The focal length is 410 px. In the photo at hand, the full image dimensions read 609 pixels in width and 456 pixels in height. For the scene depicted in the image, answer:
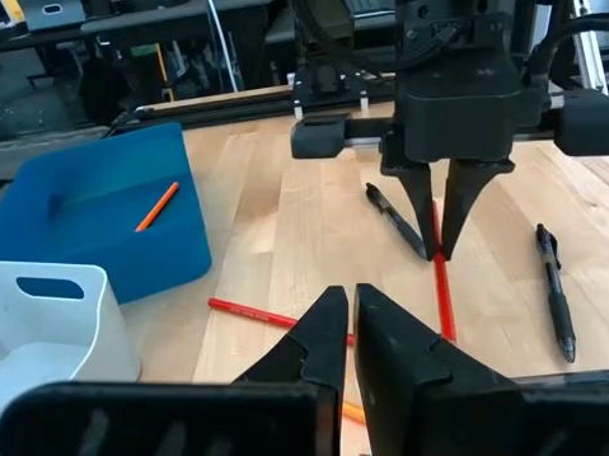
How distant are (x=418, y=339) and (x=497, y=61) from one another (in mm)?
174

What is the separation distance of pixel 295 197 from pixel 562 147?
285 millimetres

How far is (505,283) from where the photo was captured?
1.022ft

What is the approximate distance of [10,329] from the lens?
1.049ft

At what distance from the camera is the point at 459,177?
0.806 feet

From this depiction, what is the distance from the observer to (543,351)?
260mm

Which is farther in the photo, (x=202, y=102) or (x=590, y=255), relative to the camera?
(x=202, y=102)

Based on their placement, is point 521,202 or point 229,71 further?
point 229,71

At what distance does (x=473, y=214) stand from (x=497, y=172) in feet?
0.54

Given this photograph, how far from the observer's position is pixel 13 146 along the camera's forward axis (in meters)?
3.27

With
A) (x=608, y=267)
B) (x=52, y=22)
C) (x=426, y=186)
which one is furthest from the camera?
(x=52, y=22)

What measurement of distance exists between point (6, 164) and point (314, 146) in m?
3.48

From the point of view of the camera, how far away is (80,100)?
3.23m

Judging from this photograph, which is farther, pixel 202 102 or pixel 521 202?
pixel 202 102

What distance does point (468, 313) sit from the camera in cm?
29.4

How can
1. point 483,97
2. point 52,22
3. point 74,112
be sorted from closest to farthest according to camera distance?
1. point 483,97
2. point 52,22
3. point 74,112

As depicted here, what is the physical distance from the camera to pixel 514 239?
1.152ft

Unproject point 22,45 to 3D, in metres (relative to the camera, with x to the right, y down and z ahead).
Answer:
(-1.109, -0.720, 1.629)

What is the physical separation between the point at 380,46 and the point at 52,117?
3.22m

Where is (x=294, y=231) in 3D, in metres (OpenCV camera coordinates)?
(-0.010, 0.004, 0.409)

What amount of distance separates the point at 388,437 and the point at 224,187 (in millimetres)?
458

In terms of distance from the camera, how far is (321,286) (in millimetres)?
340

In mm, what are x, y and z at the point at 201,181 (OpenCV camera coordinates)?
(-132, -61, 533)
